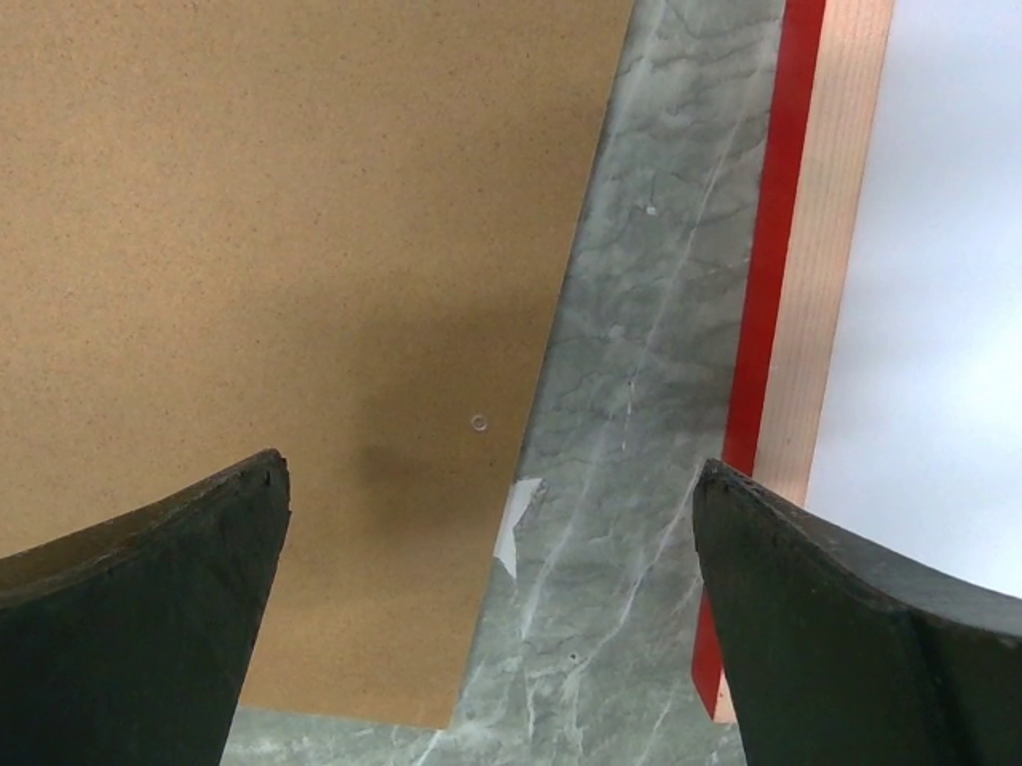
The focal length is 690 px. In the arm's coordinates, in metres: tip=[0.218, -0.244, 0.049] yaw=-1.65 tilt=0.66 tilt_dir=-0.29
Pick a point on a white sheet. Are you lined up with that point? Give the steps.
White sheet: at (1006, 463)
Going straight down, the gripper lands at: (475, 419)
Offset right in the picture ≈ 0.162 m
Offset up in the picture ≈ -0.019 m
Picture right, in the arm's axes = (cos(yaw), sin(yaw)) = (cos(-1.65), sin(-1.65)) = (-0.079, -0.997)
Picture up, in the arm's axes = (-sin(yaw), cos(yaw)) = (0.997, -0.079)
Move = offset right * picture right + offset up * picture up = 0.162 * (-0.079, -0.997) + (-0.019) * (0.997, -0.079) = (-0.032, -0.160) m
New position = tip + move = (0.218, -0.244) + (-0.032, -0.160) = (0.186, -0.404) m
Length of the move = sqrt((-0.032)^2 + (-0.160)^2) = 0.163 m
Lined up (within 0.02 m)? 0.163 >= 0.02, so no
